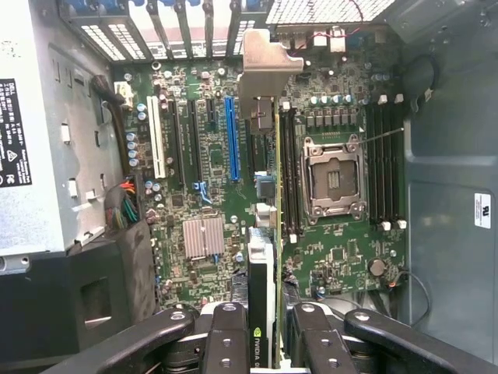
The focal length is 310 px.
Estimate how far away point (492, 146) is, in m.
0.253
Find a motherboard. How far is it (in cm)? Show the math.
Position in the image: (208, 173)
Edge pixels: (143, 193), (402, 157)
Apparent size = sqrt((402 - 143)^2 + (193 - 157)^2) = 261 px
Real size ≈ 30.5 cm
Distance = focal length * real size / apparent size = 310 * 30.5 / 261 = 36.2 cm
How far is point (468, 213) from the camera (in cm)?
28.4
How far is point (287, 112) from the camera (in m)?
0.341
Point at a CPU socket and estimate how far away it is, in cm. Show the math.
Position in the image: (332, 174)
Edge pixels: (331, 144), (335, 215)
Apparent size = sqrt((335 - 331)^2 + (215 - 144)^2) = 71 px
Real size ≈ 8.3 cm
Distance = focal length * real size / apparent size = 310 * 8.3 / 71 = 36.2 cm
